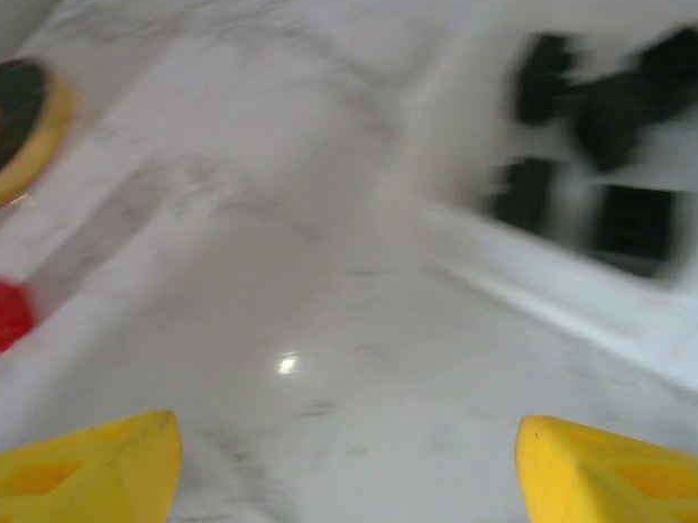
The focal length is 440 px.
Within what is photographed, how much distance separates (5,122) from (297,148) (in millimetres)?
265

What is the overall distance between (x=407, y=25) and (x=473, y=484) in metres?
0.273

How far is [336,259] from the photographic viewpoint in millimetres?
241

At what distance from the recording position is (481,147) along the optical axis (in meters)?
0.236

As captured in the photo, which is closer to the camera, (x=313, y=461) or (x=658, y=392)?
(x=658, y=392)

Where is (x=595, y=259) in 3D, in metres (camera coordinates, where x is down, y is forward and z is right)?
(-0.001, 0.183, 0.102)

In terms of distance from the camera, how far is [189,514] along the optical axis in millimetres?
209

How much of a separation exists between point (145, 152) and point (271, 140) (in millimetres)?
104

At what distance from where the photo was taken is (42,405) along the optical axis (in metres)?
0.261

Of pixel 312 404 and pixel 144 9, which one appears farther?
pixel 144 9

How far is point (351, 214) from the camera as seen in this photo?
249mm

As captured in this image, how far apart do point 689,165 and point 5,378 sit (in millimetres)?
400

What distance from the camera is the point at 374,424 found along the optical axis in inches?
7.91

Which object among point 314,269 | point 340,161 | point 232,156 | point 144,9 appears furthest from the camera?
point 144,9

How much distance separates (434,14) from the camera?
0.290m

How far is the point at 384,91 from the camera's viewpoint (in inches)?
10.90

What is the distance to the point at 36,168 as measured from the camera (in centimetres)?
34.6

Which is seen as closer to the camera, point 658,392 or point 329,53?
point 658,392

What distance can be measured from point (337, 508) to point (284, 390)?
0.059m

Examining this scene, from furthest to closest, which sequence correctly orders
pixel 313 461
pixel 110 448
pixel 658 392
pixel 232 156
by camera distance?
1. pixel 232 156
2. pixel 313 461
3. pixel 658 392
4. pixel 110 448

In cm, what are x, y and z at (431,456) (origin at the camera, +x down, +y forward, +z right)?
(8.4, 18.9, 3.6)

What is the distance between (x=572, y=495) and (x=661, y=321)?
0.333 ft

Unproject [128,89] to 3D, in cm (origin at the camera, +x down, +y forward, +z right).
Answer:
(-14.2, 36.1, -18.2)
